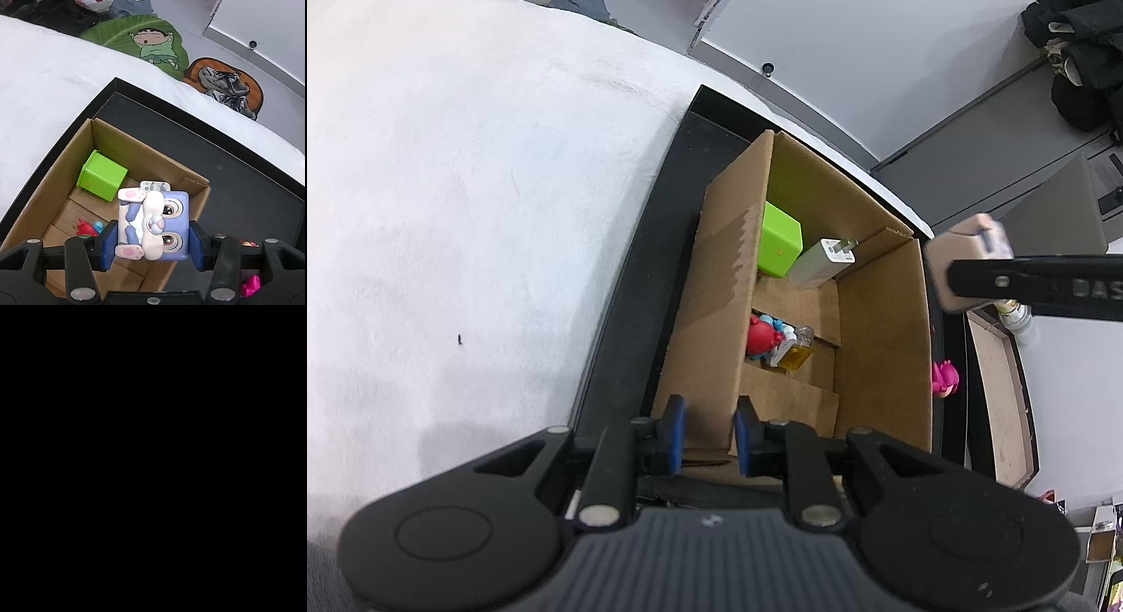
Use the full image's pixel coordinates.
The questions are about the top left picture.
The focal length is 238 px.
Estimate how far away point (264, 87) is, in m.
1.16
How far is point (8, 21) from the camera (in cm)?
41.4
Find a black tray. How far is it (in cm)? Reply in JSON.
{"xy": [243, 188], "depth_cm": 36.6}
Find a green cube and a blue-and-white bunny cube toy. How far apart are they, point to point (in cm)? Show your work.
Green cube: at (102, 177), depth ≈ 27.6 cm
Blue-and-white bunny cube toy: at (153, 225), depth ≈ 12.6 cm
Difference in the image plane ≈ 6.4 cm
Depth difference = 27.6 - 12.6 = 15.0 cm
Straight-line distance = √(difference in the image plane² + depth difference²) = √(6.4² + 15.0²) = 16.3 cm
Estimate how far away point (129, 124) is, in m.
0.38
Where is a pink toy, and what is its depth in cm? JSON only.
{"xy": [251, 284], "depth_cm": 28.8}
